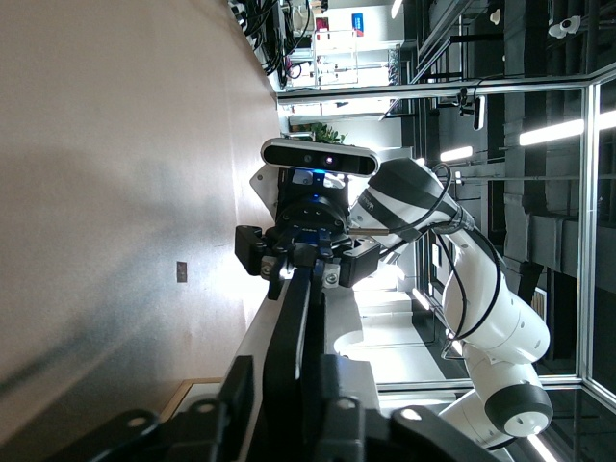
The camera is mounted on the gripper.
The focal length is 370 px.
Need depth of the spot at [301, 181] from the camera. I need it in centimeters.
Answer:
about 32.2 centimetres
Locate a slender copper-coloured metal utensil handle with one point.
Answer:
not in this picture
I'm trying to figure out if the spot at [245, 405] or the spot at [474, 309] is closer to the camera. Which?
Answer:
the spot at [245, 405]
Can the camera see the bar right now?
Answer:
yes
